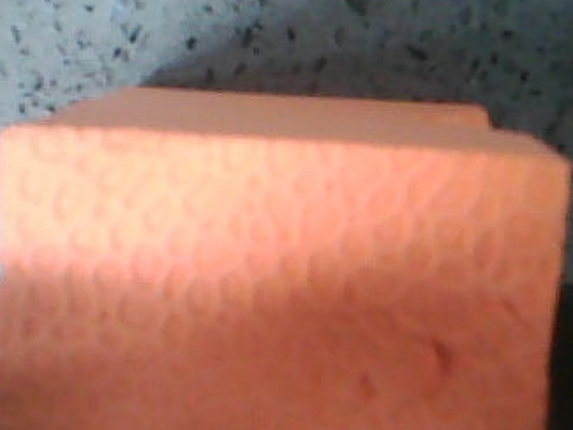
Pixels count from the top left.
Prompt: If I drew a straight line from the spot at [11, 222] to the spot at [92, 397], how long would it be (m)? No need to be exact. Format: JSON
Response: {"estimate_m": 0.02}

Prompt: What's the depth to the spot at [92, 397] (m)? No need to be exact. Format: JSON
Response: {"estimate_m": 0.09}

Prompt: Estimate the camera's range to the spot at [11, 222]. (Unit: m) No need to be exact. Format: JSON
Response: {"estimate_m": 0.09}

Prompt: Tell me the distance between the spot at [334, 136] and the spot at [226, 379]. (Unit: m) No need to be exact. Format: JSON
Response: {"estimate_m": 0.03}

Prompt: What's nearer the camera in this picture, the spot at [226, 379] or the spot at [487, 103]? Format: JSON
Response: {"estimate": "spot at [226, 379]"}

